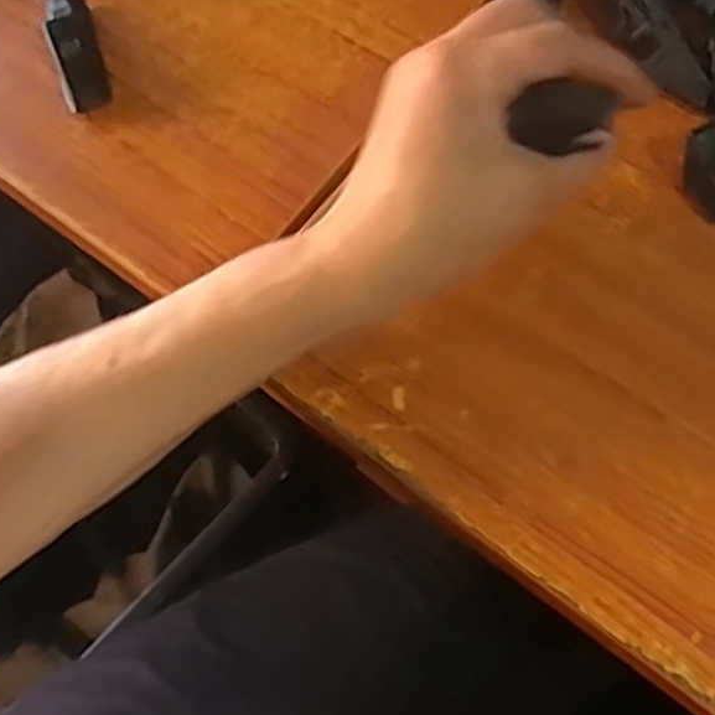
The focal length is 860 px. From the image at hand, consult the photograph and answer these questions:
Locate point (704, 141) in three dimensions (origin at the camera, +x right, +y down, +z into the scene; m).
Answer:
(0.151, -0.094, 0.373)

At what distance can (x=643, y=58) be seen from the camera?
15.92 inches

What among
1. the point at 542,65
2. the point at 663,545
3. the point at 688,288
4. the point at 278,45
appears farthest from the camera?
the point at 278,45

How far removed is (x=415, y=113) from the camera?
299 millimetres

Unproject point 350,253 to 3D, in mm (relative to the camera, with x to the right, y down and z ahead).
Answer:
(-3, -37, 304)

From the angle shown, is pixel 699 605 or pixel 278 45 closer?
pixel 699 605

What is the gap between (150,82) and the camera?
1.390 feet

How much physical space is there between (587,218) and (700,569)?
0.505 ft

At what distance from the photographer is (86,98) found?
16.31 inches

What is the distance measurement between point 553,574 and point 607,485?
0.042m

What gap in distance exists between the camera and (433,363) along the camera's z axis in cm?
36.2

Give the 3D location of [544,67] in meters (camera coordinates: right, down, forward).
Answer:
(0.066, -0.102, 0.301)

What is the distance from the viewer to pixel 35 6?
43.4 cm

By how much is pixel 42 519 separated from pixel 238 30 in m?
0.258

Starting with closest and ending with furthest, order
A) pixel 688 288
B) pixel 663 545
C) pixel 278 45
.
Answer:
pixel 663 545
pixel 688 288
pixel 278 45

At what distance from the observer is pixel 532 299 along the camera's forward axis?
371 millimetres

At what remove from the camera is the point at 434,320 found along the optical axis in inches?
14.52

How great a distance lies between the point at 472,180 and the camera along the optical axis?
0.981 ft

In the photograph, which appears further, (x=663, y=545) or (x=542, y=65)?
(x=663, y=545)

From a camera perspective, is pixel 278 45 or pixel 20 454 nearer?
pixel 20 454

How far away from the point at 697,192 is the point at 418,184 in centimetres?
15.5

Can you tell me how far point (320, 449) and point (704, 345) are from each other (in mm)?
345

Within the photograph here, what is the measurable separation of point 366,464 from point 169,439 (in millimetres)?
298
